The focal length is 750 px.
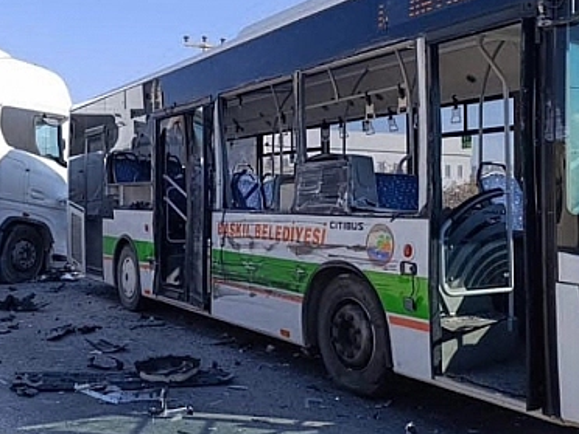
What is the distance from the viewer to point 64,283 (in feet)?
43.1

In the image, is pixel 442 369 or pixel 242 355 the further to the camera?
pixel 242 355

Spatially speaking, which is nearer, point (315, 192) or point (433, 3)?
point (433, 3)

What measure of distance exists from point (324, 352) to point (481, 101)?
2.37 metres

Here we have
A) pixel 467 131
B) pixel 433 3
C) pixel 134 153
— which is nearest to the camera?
pixel 433 3

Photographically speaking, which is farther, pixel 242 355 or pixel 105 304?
pixel 105 304

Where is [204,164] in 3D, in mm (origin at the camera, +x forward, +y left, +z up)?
(7778, 882, 549)

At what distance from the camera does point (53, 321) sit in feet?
30.4

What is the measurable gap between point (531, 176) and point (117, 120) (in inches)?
272

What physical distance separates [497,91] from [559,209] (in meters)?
2.13

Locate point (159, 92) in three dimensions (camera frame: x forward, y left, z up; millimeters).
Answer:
(8817, 1543, 1481)

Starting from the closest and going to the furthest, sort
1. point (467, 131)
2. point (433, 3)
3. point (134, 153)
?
point (433, 3) → point (467, 131) → point (134, 153)

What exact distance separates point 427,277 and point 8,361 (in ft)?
13.7

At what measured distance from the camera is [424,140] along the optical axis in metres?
5.18

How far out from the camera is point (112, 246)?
1051cm

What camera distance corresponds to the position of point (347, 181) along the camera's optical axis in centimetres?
593

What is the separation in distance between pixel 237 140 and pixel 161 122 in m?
1.72

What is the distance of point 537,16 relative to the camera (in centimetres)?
424

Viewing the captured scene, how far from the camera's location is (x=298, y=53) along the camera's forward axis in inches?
248

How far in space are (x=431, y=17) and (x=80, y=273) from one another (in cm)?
838

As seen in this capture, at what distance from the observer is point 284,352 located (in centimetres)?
770

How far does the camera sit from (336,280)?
19.9ft

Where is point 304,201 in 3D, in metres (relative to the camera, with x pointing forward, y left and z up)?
(6.36, -0.12, 0.13)
